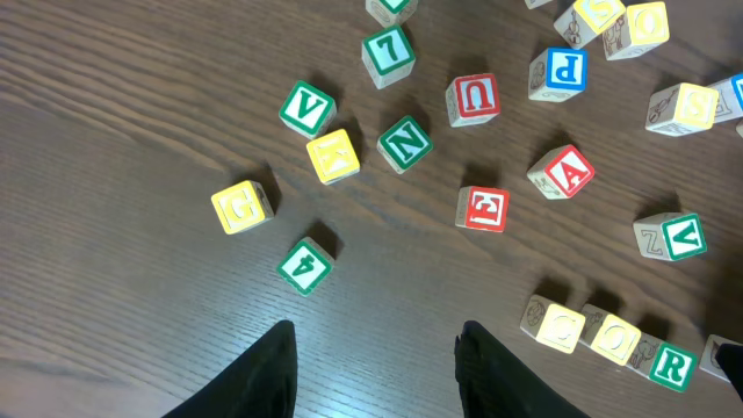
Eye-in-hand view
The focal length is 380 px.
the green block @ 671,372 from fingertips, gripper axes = 0.220 m to the right, 0.157 m down, 0.124 m forward
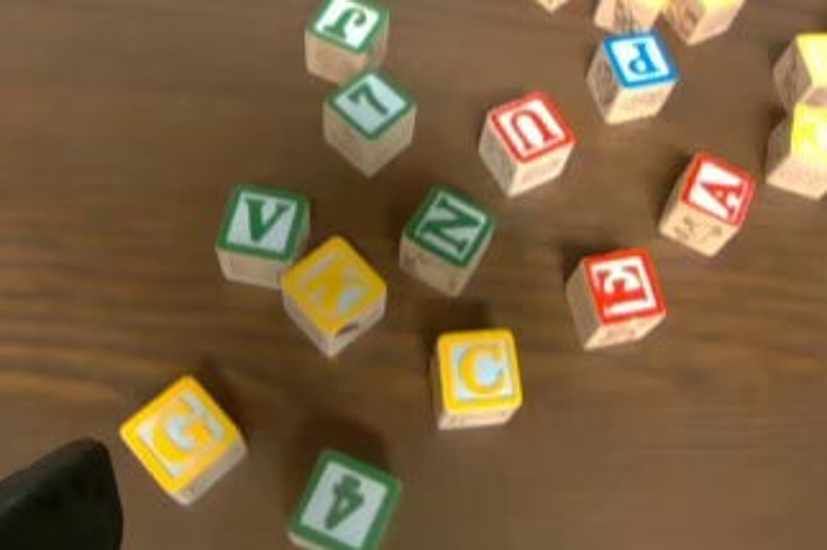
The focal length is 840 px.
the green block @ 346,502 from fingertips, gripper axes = 0.048 m to the left, 0.149 m down, 0.139 m forward
